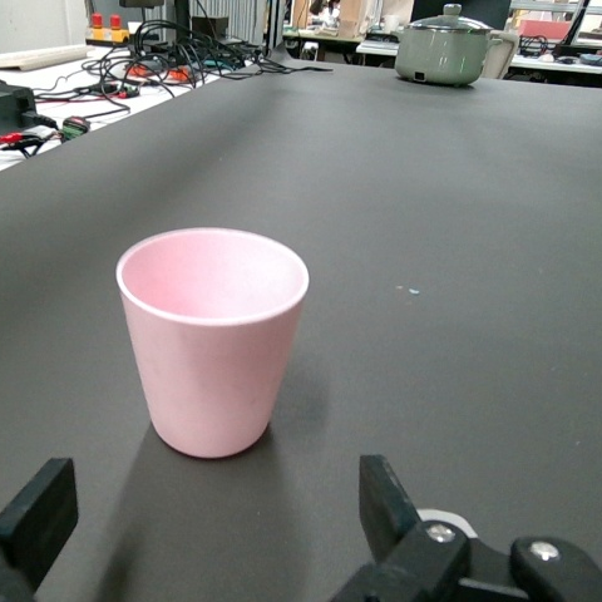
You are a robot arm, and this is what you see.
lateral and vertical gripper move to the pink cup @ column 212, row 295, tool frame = left by 0.008 metres, then up by 0.061 metres
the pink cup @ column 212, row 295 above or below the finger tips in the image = above
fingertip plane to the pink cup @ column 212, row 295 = 0.071 metres
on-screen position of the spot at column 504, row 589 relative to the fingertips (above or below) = below
